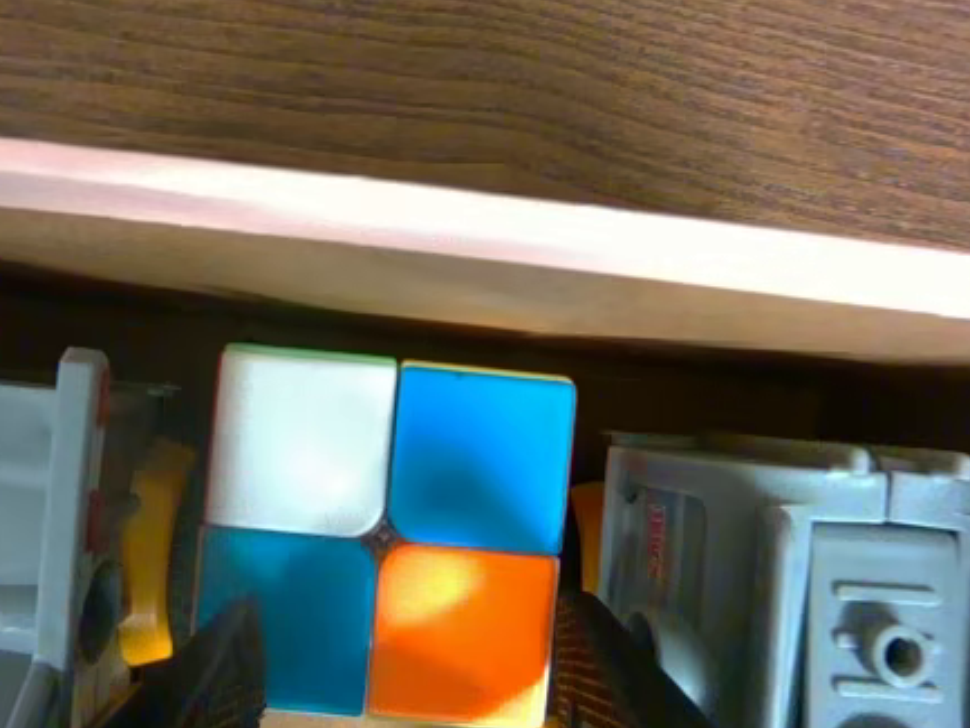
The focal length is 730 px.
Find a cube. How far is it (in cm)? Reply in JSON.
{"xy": [303, 402], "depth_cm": 10.0}
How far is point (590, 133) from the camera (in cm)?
15.6
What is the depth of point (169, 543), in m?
0.117
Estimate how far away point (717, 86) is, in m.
0.157
